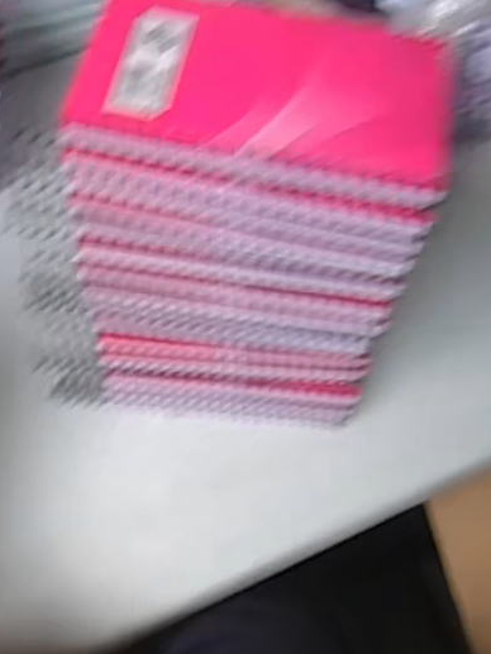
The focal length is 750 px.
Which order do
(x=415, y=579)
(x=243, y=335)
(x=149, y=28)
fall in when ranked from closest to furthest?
(x=149, y=28)
(x=243, y=335)
(x=415, y=579)

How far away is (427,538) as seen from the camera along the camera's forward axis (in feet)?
1.70

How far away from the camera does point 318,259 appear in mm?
291

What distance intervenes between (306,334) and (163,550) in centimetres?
13.1

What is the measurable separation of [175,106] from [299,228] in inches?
2.41

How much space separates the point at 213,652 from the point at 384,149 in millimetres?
356

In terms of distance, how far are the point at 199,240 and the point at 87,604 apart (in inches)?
7.30

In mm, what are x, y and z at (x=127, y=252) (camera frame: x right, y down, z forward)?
(-48, -30, 300)

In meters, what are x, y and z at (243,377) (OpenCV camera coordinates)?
(-0.002, 0.026, 0.380)

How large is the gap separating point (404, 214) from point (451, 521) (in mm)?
395

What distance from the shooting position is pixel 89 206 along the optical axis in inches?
11.20

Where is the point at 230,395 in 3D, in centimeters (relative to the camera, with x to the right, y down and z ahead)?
(-0.8, 3.6, 39.0)

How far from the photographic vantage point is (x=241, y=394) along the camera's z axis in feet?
1.28

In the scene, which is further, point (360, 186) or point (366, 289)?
point (366, 289)

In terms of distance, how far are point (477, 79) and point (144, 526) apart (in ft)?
1.08

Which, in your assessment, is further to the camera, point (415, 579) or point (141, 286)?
point (415, 579)

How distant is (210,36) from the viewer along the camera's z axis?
0.28m

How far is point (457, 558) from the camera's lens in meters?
0.59

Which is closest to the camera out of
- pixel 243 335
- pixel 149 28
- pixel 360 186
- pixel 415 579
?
pixel 360 186

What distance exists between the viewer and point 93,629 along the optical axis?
34.4 centimetres

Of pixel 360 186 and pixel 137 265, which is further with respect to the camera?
pixel 137 265

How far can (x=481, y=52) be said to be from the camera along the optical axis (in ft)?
1.52

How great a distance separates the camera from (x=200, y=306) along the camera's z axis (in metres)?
0.33
